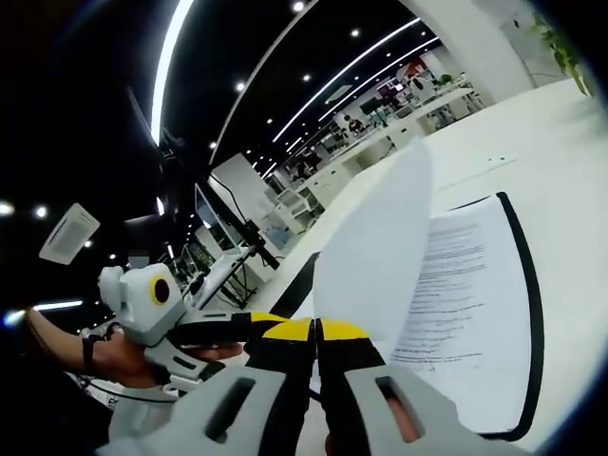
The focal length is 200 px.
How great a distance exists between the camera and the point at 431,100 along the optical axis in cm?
292.0

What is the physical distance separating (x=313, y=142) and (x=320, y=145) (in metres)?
0.224

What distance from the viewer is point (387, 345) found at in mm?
174

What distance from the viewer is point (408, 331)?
0.559 feet

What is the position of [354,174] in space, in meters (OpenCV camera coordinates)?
(0.596, -0.807, 2.664)

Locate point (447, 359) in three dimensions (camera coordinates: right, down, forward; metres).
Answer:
(0.114, 0.107, 0.114)

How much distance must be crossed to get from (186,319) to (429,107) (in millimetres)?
2746

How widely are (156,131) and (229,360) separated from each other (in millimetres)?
2433

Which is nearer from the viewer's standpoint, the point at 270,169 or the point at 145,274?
the point at 145,274

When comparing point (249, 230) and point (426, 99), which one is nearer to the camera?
point (249, 230)

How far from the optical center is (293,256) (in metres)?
0.691

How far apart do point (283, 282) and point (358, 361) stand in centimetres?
49.3

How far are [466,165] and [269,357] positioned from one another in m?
0.502

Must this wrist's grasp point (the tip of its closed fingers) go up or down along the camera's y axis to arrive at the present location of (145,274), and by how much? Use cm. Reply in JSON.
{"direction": "up", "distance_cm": 2.3}

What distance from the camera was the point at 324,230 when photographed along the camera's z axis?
684 mm

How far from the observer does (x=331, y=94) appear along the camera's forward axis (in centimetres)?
500.1

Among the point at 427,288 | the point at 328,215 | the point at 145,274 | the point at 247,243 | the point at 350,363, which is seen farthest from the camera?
the point at 328,215

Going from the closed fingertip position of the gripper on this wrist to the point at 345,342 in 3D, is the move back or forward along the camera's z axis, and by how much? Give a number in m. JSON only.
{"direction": "back", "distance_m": 0.045}

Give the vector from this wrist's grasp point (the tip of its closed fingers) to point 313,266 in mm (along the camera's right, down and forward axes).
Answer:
(-1, 23, 372)

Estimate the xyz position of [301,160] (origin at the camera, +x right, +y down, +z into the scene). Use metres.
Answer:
(-0.268, -1.910, 5.056)

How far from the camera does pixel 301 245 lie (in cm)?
71.4

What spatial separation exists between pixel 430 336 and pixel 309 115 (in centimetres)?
615.3

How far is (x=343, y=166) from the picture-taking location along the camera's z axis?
99.92 inches

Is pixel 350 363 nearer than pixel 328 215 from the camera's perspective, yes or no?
Yes

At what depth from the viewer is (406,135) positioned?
1.866 metres

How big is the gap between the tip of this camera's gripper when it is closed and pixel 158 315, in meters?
0.146

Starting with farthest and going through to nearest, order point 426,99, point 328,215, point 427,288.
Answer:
point 426,99 > point 328,215 > point 427,288
